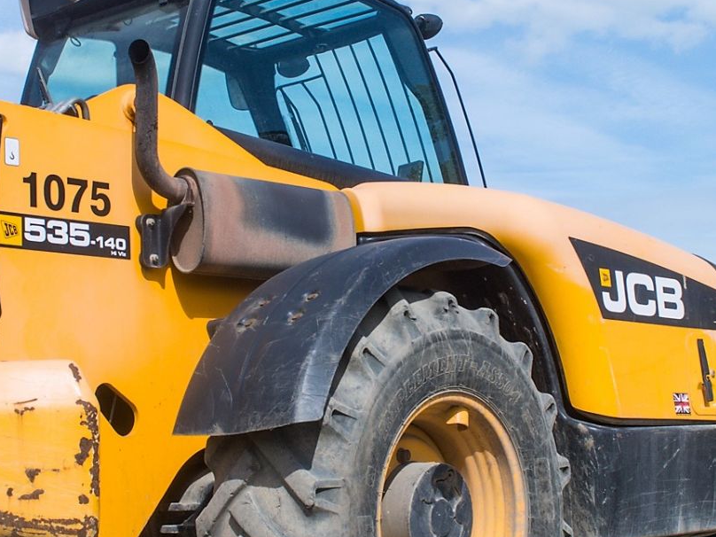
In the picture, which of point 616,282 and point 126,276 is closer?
point 126,276

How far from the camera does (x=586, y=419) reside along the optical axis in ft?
17.2

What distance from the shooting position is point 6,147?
418 cm

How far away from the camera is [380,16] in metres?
6.06

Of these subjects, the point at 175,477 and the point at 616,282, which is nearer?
the point at 175,477

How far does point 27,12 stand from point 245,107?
123 cm

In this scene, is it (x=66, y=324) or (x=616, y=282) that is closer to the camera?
(x=66, y=324)

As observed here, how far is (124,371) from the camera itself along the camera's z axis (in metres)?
4.37

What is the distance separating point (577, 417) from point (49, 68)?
2.54m

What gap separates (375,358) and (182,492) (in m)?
0.83

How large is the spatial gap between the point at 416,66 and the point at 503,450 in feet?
6.73

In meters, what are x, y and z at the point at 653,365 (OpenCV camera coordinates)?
(1.16, 0.38, 5.54)

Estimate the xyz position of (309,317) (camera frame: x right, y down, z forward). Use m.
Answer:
(-0.14, 0.14, 4.17)

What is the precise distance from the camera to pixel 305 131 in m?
5.49

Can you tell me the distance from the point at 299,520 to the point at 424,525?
555 millimetres

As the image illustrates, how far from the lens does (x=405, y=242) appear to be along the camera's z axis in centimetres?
464

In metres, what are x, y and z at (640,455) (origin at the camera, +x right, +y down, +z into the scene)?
(1.07, 0.71, 5.36)

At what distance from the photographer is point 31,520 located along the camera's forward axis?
3861mm

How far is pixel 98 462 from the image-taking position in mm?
3983

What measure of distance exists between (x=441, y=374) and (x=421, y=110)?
1.93m

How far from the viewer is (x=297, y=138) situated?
542cm
